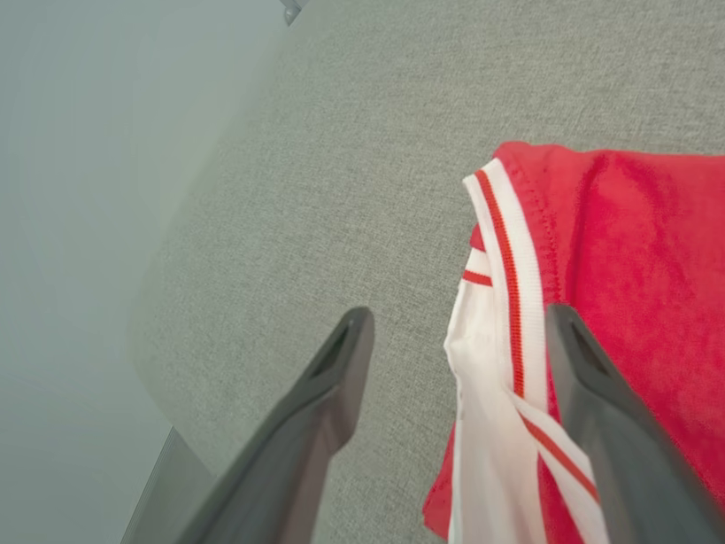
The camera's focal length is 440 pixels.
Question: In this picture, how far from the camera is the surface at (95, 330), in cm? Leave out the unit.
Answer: 79.5

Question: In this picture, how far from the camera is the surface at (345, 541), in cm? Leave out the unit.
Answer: 18.9

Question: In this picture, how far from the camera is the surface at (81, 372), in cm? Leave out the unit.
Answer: 78.7

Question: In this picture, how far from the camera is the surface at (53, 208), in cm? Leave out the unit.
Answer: 75.3

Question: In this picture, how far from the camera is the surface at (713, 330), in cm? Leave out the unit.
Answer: 9.9

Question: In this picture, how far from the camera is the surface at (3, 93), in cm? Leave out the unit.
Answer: 70.9

